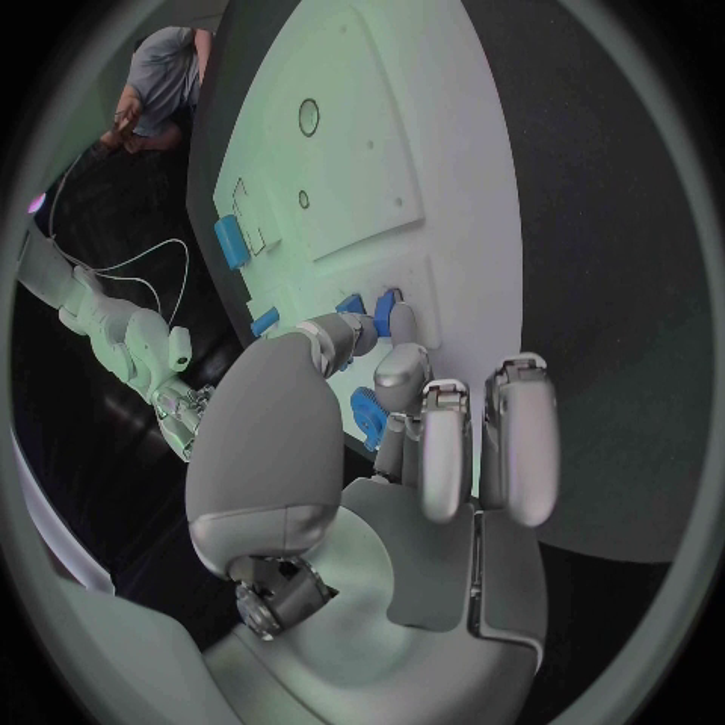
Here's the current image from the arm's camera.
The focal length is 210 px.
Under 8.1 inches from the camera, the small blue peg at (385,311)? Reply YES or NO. YES.
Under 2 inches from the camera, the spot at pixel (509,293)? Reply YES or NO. NO.
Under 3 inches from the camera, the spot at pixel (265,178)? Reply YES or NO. NO.
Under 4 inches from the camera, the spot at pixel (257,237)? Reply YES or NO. NO.
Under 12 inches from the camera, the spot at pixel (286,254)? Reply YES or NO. YES.
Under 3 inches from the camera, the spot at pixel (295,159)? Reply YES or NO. NO.
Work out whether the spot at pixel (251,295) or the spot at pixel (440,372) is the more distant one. The spot at pixel (251,295).
